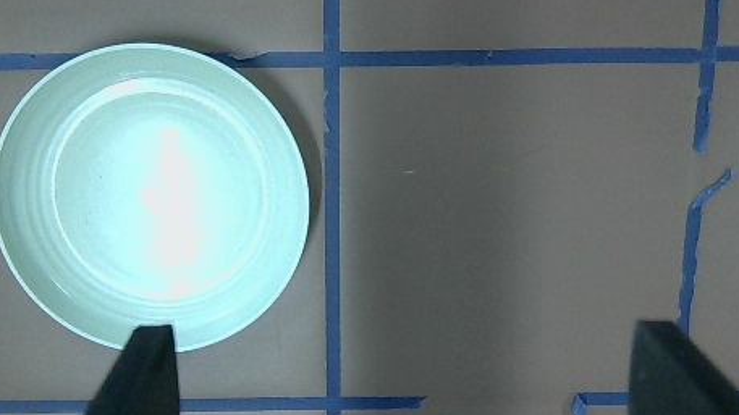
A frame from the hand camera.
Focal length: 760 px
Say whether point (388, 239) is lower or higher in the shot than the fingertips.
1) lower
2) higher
2)
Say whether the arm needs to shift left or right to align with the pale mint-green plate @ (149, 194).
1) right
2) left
2)
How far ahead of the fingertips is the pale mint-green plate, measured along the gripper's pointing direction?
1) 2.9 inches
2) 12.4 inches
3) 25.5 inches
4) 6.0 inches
2)
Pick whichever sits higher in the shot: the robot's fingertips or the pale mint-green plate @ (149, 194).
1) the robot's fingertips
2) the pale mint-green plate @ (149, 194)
2)
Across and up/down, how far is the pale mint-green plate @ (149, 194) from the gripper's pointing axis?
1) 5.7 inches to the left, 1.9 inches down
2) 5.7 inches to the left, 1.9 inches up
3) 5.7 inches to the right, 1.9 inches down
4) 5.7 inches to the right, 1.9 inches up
1)
